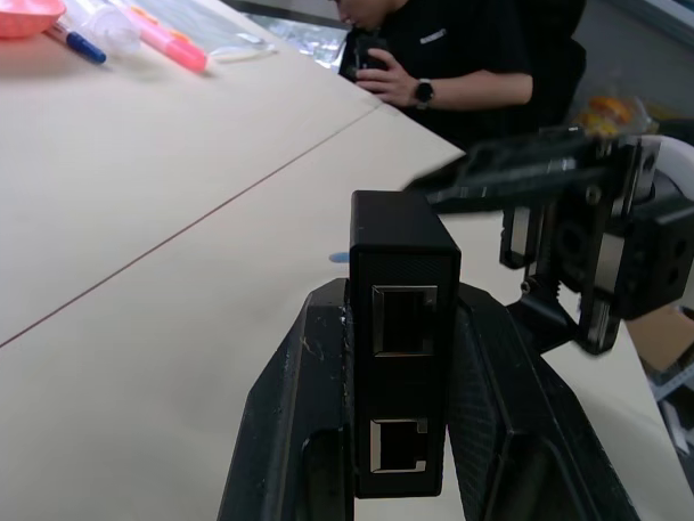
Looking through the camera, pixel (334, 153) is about 43.2 cm away.
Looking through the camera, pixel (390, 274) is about 8.0 cm away.
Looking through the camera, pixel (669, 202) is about 13.7 cm away.
